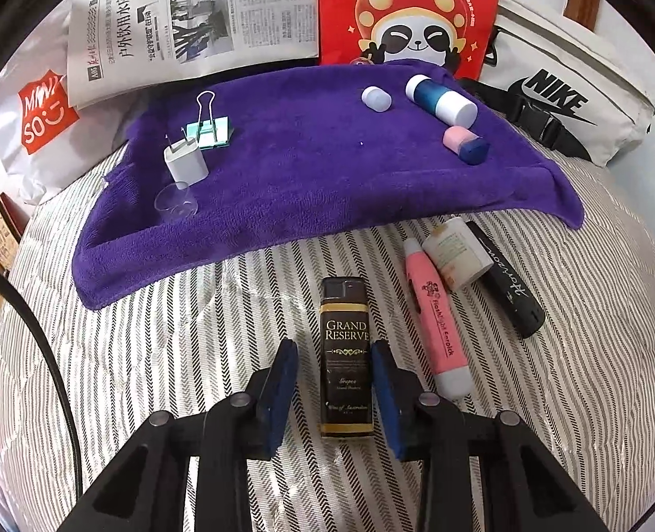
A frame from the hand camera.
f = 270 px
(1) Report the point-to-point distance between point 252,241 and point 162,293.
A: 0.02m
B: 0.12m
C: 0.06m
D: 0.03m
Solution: C
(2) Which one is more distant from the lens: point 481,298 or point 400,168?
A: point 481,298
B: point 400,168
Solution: B
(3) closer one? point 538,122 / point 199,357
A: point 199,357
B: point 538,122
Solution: A
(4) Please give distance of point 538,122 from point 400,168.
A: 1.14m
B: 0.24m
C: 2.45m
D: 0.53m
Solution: B
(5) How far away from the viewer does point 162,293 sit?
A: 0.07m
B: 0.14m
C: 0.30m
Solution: B
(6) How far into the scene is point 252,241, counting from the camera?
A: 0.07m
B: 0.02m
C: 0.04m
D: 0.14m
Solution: D
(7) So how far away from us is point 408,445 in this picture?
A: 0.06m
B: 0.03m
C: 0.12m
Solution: A
